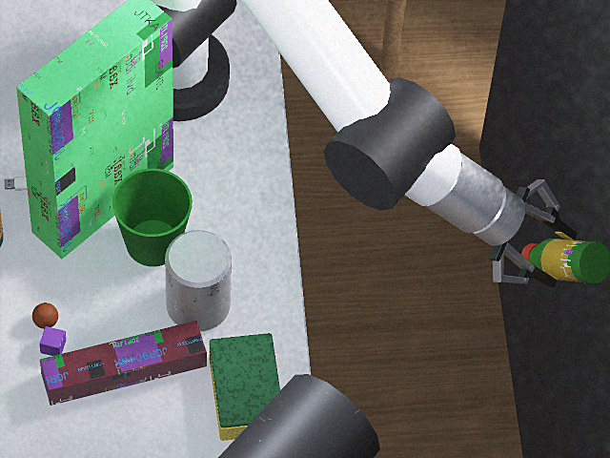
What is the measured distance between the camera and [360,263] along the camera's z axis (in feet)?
12.289

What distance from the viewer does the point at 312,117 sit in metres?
3.877

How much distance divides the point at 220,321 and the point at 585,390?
513 mm

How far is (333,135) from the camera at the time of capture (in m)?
3.862

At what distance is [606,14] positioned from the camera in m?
2.830

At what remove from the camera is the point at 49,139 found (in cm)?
266.8

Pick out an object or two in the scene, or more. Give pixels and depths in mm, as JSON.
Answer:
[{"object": "box", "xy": [96, 121], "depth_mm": 2718}, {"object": "bottle", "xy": [570, 260], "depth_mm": 2666}]

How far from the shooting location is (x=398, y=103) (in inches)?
100.19

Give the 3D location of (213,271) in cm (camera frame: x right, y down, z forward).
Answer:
(-10.2, 4.7, 275.6)

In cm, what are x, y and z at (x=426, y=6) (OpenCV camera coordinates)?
(19.5, -35.7, 399.5)

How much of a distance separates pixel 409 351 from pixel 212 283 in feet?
3.161

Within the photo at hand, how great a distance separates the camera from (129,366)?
2.775m

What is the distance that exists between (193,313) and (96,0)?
0.484 meters

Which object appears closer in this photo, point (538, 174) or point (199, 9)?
point (199, 9)

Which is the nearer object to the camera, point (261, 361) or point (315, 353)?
point (261, 361)

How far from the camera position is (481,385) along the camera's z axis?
3.648m

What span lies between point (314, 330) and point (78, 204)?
3.025 feet

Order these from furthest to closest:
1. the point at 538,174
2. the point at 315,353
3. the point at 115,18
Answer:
the point at 315,353
the point at 538,174
the point at 115,18
